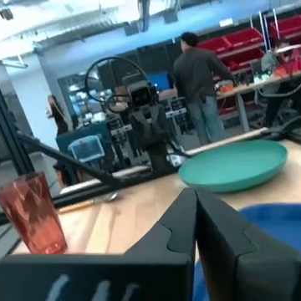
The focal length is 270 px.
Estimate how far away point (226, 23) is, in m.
4.598
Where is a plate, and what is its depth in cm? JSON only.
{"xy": [234, 164], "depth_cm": 70.0}
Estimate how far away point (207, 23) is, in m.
4.813
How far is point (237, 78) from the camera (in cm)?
360.0
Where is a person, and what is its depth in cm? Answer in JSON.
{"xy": [200, 79], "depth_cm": 294.9}
